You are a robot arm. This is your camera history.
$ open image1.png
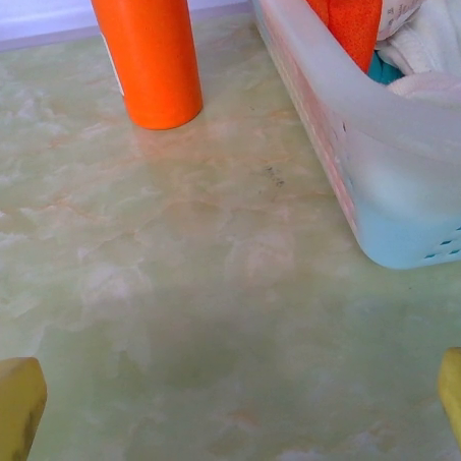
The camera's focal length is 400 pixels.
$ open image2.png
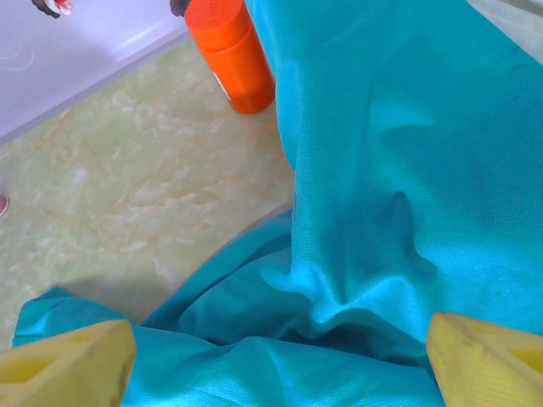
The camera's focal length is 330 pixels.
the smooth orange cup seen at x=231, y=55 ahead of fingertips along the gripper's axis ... 0.236 metres.
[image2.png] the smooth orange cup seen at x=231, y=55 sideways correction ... Left 0.038 metres.
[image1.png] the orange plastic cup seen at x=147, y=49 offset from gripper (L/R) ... Left 0.050 metres.
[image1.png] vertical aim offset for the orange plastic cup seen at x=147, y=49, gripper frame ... Up 0.065 metres.
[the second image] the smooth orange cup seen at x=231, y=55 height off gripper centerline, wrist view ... Up 0.070 metres.
